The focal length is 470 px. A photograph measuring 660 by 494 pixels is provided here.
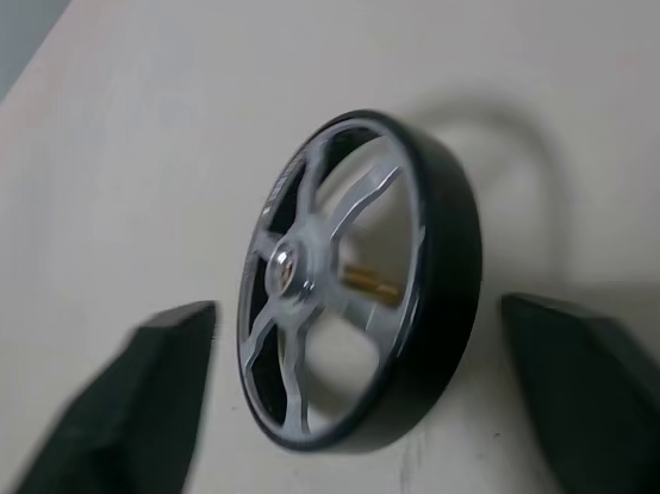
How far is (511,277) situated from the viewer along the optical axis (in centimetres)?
10.5

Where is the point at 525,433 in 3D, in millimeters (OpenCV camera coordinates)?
(40, 38, 95)

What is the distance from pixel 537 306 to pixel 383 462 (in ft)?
0.18

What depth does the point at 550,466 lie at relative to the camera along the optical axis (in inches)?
3.26

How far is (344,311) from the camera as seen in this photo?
0.332ft

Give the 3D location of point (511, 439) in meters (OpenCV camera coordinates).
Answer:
(0.037, 0.040, 0.096)

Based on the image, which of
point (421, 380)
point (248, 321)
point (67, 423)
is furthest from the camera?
point (248, 321)

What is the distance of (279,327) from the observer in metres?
0.13

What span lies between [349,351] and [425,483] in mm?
41

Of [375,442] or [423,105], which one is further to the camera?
[423,105]

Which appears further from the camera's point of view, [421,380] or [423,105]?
[423,105]

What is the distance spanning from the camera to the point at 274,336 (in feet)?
0.42

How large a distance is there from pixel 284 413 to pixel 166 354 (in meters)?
0.05

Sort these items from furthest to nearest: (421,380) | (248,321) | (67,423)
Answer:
(248,321), (421,380), (67,423)

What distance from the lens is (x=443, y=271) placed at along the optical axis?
0.09 meters

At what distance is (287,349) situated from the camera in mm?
117

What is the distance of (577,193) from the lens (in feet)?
0.33

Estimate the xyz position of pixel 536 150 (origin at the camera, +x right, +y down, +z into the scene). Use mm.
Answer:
(47, -22, 110)

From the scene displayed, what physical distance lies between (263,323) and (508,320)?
0.202 ft

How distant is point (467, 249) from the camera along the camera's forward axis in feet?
0.29

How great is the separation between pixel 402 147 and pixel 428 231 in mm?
22

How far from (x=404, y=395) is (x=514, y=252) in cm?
4.3

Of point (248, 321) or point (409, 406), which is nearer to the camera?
point (409, 406)
